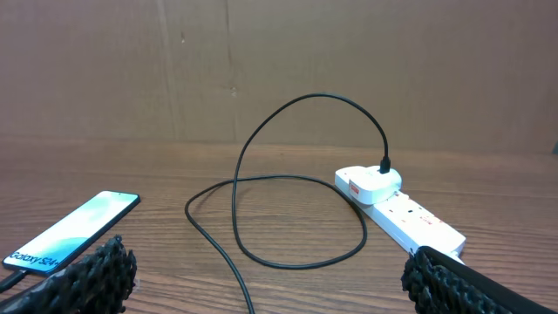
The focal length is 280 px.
Suppose you drive the end effector forward by 0.4 m. Would you still come up short of the phone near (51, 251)?

no

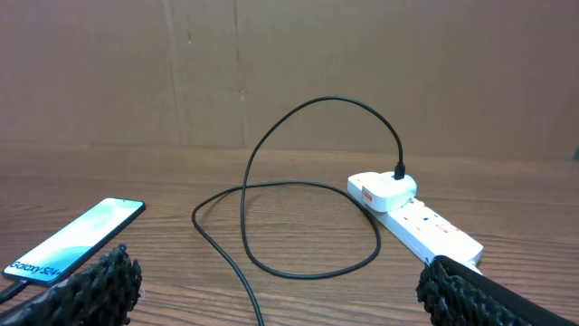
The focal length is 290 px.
Suppose you drive the end effector forward by 0.09 m. Would you still come up short of the phone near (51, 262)?

yes

